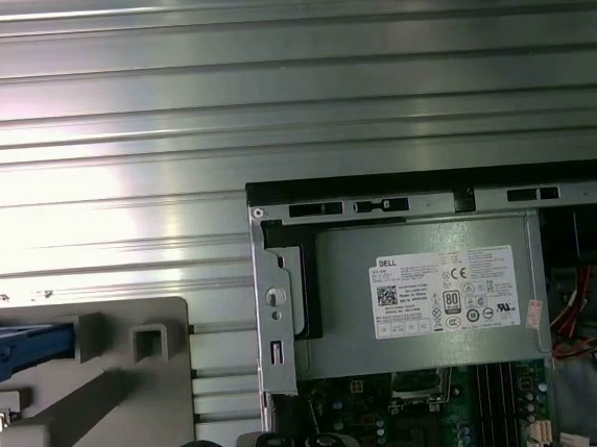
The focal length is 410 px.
Q: How wide must the gripper open to fit around the grey power supply near column 420, row 302?
A: ~9.1 cm
Q: What size is the grey power supply near column 420, row 302 along its longest edge?
A: ~15.2 cm
Q: How far does the disk near column 2, row 355 sit from the grey power supply near column 420, row 302?
A: ~23.5 cm
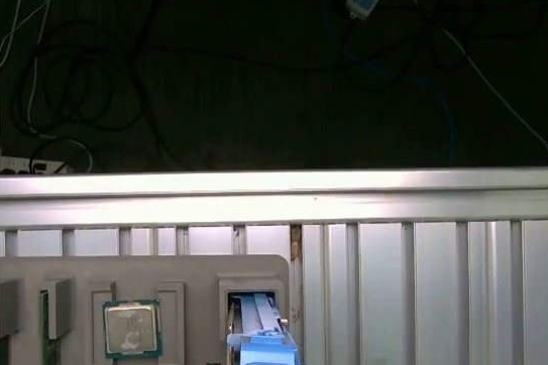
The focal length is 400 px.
Q: How wide must the gripper open to fit around the CPU near column 131, row 330?
A: ~3.6 cm
Q: How far does the CPU near column 131, row 330 sit from the grey tray near column 189, row 282?
A: ~4.8 cm
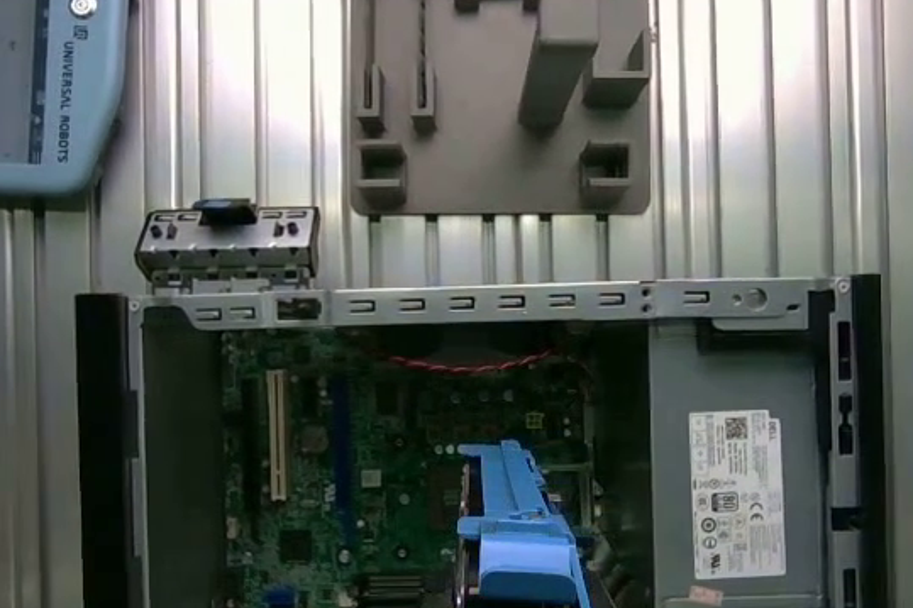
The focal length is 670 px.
Q: How wide must the gripper open to fit around the white sticker near column 735, row 490?
A: ~4.3 cm
Q: How far does the green motherboard near column 373, row 483 sit from the white sticker near column 735, row 490?
A: ~23.6 cm
